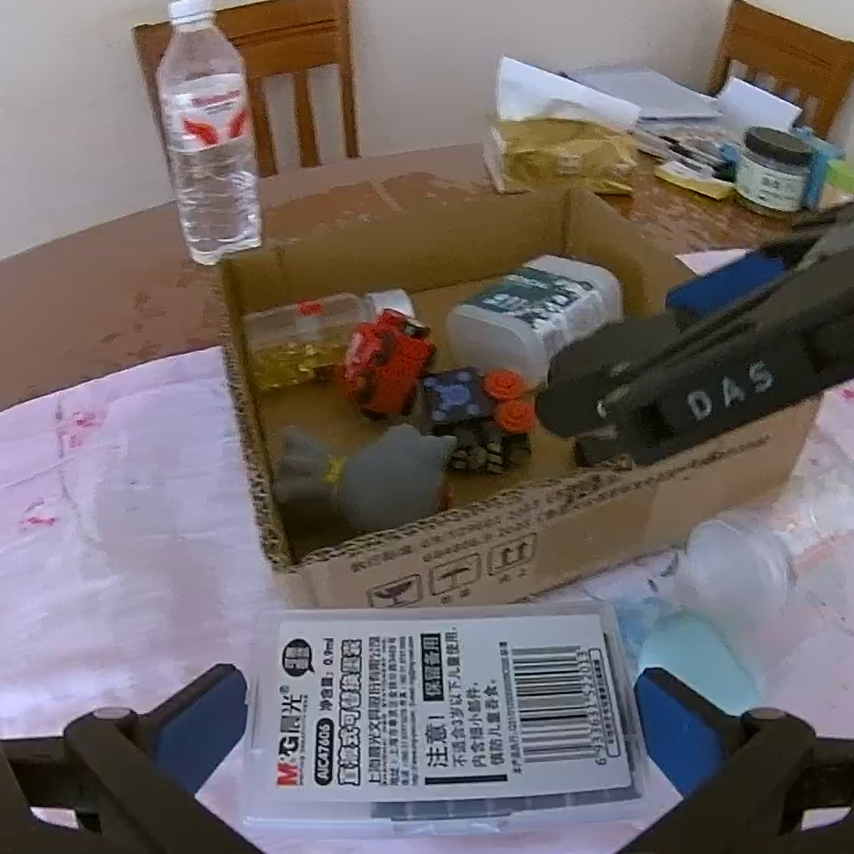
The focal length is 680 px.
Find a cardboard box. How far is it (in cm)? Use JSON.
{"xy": [517, 533], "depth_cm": 25.4}
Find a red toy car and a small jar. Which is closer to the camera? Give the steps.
Red toy car: at (391, 348), depth ≈ 31.4 cm
Small jar: at (775, 160), depth ≈ 52.8 cm
Depths: 31.4 < 52.8
Closer: red toy car
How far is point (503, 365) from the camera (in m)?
0.357
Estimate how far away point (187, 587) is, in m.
0.304
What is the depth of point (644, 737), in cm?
13.0
